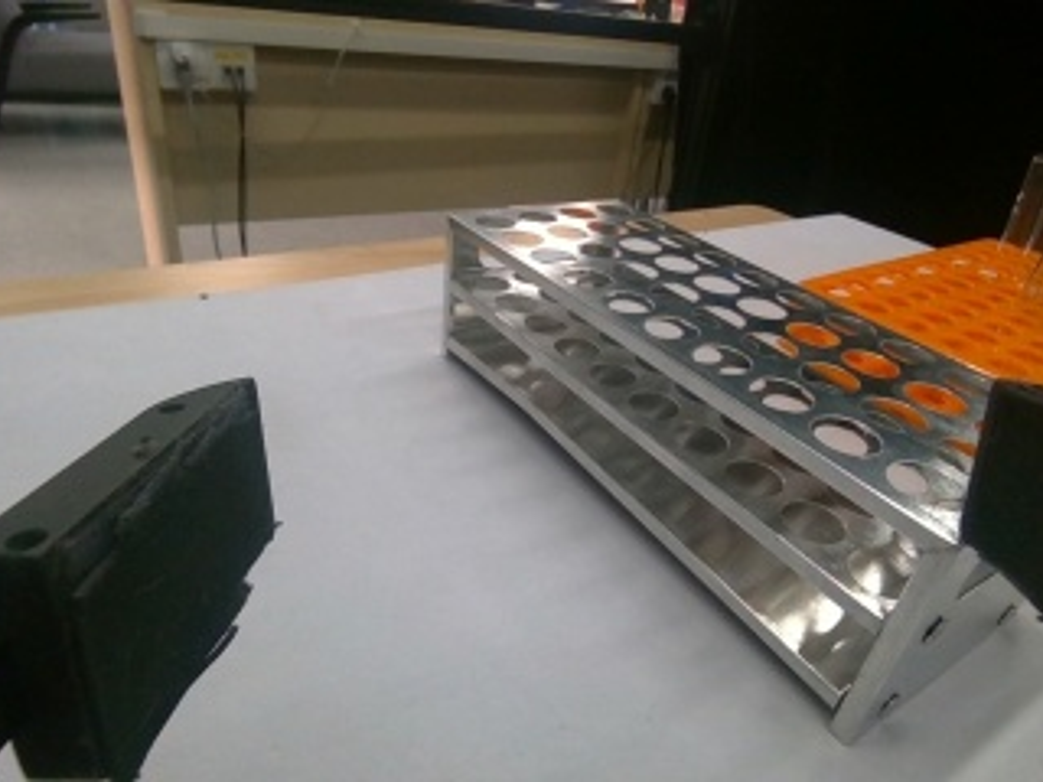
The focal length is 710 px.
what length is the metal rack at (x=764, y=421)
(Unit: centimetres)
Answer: 24.6 centimetres.
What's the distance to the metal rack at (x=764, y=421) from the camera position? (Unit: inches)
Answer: 7.7 inches.
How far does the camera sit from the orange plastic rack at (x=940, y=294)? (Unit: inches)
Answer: 15.2 inches.
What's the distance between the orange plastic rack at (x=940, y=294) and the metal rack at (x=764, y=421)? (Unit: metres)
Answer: 0.255 metres.
